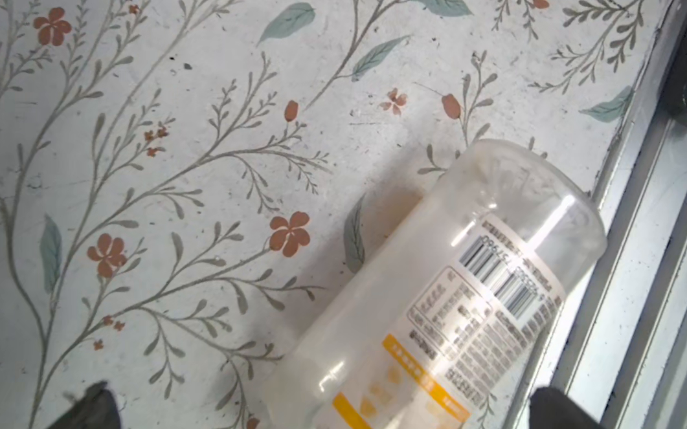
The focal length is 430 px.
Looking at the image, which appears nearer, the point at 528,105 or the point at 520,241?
the point at 520,241

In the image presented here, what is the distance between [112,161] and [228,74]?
0.057 m

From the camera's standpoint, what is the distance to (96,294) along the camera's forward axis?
0.180m

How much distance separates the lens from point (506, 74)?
19.3cm

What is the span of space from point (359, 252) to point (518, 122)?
92 millimetres

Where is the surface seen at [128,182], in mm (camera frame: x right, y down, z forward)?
(-88, -13, 177)

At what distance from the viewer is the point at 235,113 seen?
180 mm

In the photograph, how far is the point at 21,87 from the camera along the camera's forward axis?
16.8 centimetres

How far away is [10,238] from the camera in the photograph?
0.569ft

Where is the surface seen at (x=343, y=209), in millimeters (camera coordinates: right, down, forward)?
(0, -3, 189)

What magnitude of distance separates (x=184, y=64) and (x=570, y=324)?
0.667 feet

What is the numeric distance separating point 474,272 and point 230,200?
0.101 meters

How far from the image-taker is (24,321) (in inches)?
6.98

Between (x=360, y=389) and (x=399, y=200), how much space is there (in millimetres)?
81

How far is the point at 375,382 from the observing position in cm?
13.7

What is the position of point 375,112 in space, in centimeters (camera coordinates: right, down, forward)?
(1.4, -4.3, 18.7)

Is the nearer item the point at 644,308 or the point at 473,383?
the point at 473,383

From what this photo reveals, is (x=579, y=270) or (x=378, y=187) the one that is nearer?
(x=579, y=270)

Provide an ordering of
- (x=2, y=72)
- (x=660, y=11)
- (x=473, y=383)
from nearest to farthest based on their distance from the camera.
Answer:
1. (x=473, y=383)
2. (x=2, y=72)
3. (x=660, y=11)

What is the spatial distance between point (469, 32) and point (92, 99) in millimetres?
163

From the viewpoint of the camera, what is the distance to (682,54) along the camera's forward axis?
0.653 ft

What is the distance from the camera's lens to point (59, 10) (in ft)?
0.546

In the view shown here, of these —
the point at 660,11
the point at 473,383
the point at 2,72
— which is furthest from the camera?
the point at 660,11
